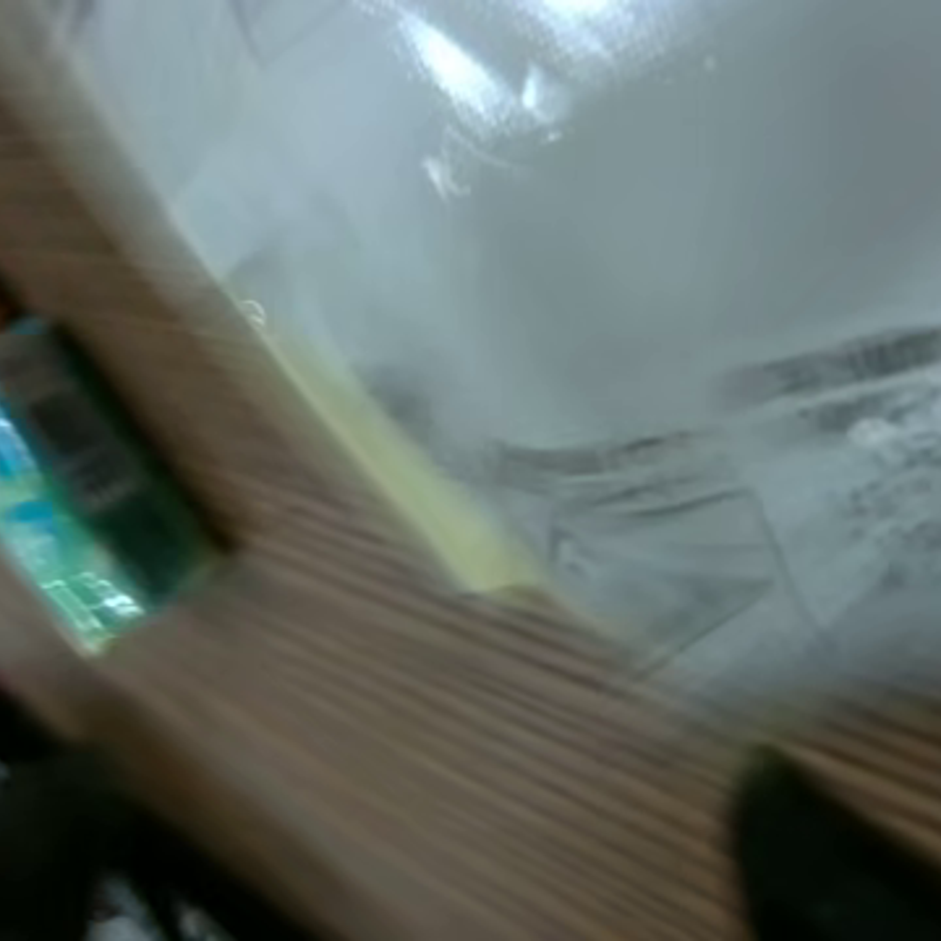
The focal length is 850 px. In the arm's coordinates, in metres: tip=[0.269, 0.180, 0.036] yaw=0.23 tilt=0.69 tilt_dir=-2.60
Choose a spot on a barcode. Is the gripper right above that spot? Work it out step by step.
Barcode: pixel (95, 461)
Spot straight below the gripper: (623, 555)
Error right in the picture ≈ -0.123 m
Error up in the picture ≈ -0.030 m, ignoring height (the point only appears above the landing spot because of the viewpoint)
Picture right, in the arm's axes = (cos(yaw), sin(yaw)) = (cos(0.23), sin(0.23)) = (0.974, 0.228)
Picture up, in the arm's axes = (-sin(yaw), cos(yaw)) = (-0.228, 0.974)
Move = error right × picture right + error up × picture up = -0.123 × (0.974, 0.228) + (-0.030) × (-0.228, 0.974) = (-0.113, -0.057) m
New position = tip + move = (0.269, 0.180) + (-0.113, -0.057) = (0.156, 0.123) m
Distance to move = √((-0.113)² + (-0.057)²) = 0.127 m
Lined up (within 0.02 m)? 0.127 ≥ 0.02, so no
